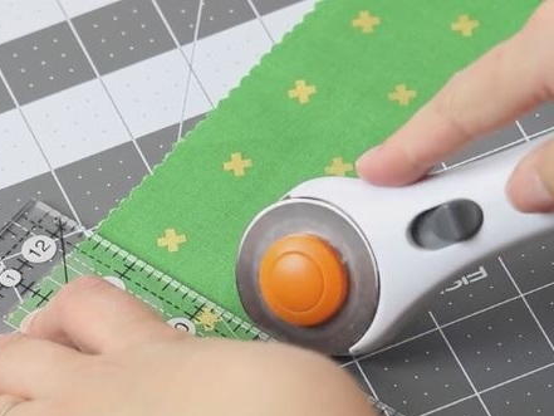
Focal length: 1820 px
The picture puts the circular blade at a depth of 519 millimeters.
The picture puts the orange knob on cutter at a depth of 518 millimeters.
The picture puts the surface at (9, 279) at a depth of 558 millimeters.
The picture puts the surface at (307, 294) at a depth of 519 millimeters.
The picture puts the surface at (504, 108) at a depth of 502 millimeters.
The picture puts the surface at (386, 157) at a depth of 515 millimeters.
